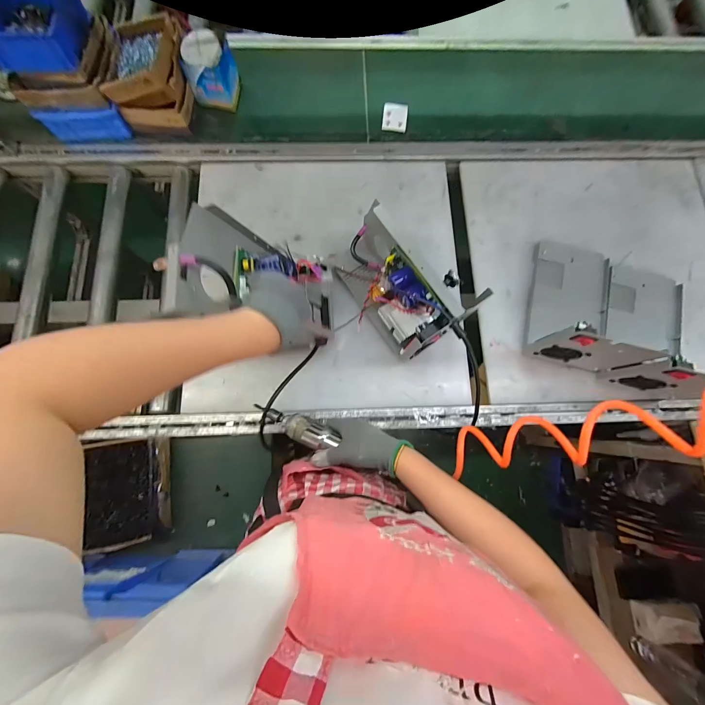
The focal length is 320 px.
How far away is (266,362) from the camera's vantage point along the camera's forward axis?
0.652m

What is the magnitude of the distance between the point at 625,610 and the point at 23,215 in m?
2.048

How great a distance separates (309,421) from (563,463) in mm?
1205

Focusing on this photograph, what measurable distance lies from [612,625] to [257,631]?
4.439ft

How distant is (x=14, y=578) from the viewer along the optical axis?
14.0 centimetres

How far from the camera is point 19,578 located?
14.2 cm

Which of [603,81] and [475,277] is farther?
[603,81]

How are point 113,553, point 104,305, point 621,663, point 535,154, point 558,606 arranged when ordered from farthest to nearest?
point 535,154, point 104,305, point 113,553, point 558,606, point 621,663

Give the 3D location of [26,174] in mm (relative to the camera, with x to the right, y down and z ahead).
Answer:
(-848, -463, 834)

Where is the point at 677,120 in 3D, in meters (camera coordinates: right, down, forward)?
(0.863, -0.616, 0.852)

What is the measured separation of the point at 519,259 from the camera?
0.717 m

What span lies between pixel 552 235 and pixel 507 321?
0.762 ft

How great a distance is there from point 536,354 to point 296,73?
2.962 ft

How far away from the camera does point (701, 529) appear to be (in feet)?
2.604

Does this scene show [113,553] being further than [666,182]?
No

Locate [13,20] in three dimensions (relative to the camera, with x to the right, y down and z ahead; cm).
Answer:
(-66.8, -65.4, 63.2)

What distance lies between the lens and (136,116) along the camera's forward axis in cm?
72.2

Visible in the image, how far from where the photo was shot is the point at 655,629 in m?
0.891

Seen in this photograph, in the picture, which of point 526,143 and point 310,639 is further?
point 526,143

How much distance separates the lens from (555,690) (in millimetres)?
174

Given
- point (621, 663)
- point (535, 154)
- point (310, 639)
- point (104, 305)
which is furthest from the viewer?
point (535, 154)

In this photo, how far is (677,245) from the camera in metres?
0.738

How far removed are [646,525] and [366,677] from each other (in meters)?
1.165
